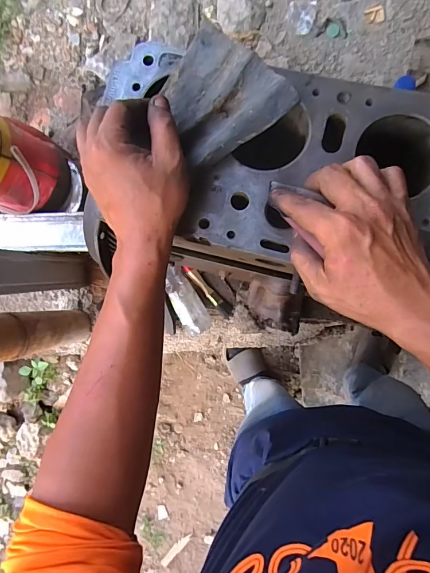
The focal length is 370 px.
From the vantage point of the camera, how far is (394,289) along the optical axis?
261mm

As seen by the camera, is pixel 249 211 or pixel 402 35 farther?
pixel 402 35

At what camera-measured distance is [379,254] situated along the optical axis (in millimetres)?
262

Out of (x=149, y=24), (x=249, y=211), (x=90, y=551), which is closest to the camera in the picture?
(x=90, y=551)

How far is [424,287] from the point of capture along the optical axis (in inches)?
10.36

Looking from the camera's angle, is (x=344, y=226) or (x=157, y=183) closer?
(x=344, y=226)

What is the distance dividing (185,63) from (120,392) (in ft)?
0.986

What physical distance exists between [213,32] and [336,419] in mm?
480

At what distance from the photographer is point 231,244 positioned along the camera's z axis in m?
0.353

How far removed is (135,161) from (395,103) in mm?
243

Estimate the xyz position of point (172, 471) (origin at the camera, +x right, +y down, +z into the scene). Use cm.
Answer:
(-16.3, 70.6, 141.9)

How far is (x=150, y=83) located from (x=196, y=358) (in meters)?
1.079

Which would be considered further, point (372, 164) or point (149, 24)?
point (149, 24)

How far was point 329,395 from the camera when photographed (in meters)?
1.296

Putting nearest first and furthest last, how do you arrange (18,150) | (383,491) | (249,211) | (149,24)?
(383,491) < (249,211) < (18,150) < (149,24)

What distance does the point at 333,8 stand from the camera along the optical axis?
84.2 cm

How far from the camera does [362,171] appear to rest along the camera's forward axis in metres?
0.288

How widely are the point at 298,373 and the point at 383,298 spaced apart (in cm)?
112.7

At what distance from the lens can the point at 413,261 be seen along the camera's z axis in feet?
0.888

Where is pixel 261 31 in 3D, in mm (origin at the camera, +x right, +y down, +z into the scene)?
(109, -601, 875)

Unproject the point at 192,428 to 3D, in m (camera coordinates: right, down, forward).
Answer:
(-0.083, 0.534, 1.398)

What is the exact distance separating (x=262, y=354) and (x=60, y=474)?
1.106 metres

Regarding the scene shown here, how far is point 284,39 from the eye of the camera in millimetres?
875
